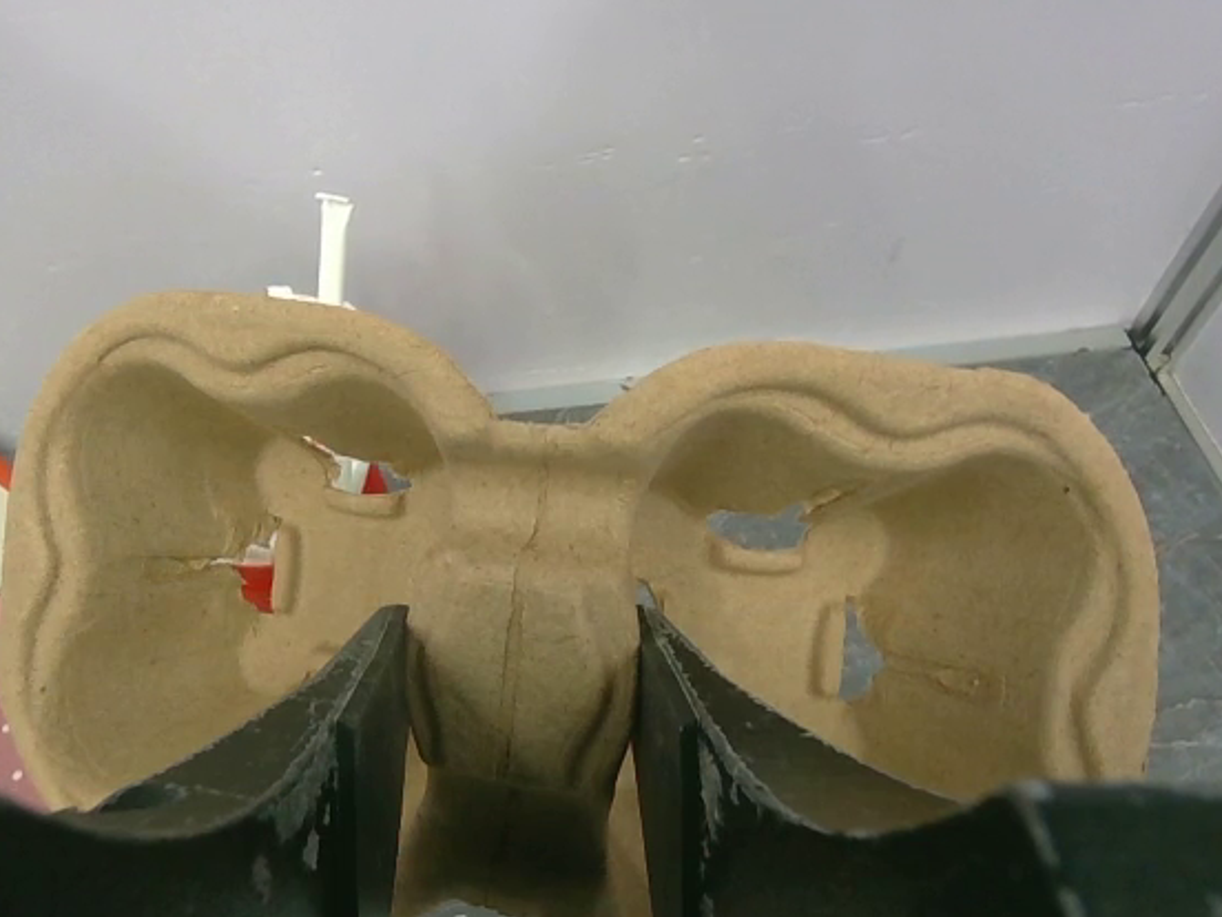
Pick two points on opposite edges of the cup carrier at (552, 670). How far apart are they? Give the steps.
Real size ≈ 20.0 cm
Endpoints: (2, 621), (1153, 725)
Size in pixels = √((1153 − 2)² + (725 − 621)²) = 1156 px
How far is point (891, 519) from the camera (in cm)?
16.3
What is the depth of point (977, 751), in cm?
15.3
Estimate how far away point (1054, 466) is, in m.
0.135
